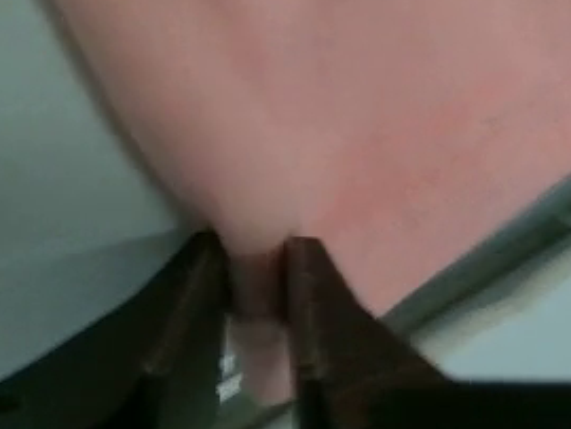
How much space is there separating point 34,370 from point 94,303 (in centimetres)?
5.7

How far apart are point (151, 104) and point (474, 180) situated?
7.5cm

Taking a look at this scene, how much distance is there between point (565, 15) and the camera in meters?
0.163

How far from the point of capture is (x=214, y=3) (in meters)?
0.117

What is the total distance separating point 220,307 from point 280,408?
61 millimetres

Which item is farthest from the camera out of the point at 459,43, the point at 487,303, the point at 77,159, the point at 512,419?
the point at 487,303

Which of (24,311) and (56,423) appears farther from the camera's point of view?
(24,311)

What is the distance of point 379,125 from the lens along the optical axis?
0.489ft

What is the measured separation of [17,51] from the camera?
0.111 m

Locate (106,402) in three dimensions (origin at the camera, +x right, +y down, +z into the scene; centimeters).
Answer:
(-1.6, 1.7, 7.6)

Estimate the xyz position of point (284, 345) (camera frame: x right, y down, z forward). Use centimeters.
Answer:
(0.0, 2.4, 15.5)

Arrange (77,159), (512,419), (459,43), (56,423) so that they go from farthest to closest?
(459,43), (77,159), (56,423), (512,419)

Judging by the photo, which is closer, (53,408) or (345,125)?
(53,408)

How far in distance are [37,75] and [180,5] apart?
0.022 m

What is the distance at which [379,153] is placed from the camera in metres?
0.152

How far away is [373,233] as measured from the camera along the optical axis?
0.520 feet

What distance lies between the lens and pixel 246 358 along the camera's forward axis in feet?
0.506

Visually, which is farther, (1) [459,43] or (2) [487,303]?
(2) [487,303]

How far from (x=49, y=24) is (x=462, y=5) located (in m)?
0.074

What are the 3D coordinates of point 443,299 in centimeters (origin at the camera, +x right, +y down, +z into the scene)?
(4.0, 2.1, 21.4)

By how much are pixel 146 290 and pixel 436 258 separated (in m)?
0.078

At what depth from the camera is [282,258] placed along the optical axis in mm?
146

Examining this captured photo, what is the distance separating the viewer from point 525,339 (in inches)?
9.55
